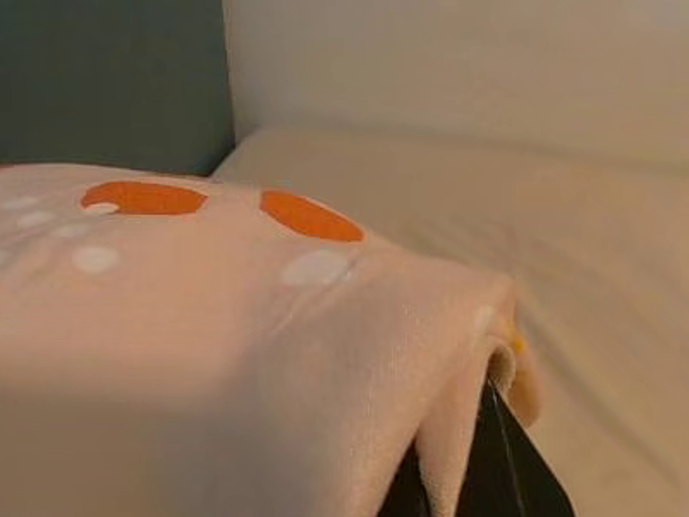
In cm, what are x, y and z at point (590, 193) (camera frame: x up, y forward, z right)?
(8.0, 84.8, 30.1)

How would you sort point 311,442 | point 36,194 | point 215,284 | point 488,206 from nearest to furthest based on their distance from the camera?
1. point 311,442
2. point 215,284
3. point 36,194
4. point 488,206

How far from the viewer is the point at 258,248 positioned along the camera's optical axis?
4.16 inches

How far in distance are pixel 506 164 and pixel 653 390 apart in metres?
0.396

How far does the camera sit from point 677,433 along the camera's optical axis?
533mm

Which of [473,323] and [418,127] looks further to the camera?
[418,127]

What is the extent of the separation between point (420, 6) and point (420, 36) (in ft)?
0.115

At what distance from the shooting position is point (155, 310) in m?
0.097

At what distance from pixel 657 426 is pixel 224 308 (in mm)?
531

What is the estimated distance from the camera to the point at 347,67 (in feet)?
2.820

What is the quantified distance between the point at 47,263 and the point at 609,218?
30.65 inches

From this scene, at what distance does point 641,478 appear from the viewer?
50.3 centimetres

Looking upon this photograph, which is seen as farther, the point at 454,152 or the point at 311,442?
the point at 454,152

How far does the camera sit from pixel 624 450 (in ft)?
1.718

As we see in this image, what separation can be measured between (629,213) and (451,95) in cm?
25.6

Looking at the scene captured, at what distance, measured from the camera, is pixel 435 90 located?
0.855m

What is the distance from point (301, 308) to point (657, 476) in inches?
19.66

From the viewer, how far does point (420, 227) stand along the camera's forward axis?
0.798 meters

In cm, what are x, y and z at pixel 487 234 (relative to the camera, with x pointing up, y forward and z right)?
(2.8, 78.4, 16.1)

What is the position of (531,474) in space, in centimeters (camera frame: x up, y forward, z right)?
(-2.3, 7.4, 2.0)

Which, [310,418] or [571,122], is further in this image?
[571,122]

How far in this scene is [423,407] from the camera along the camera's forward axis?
0.244ft

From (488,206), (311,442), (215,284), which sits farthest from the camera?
(488,206)
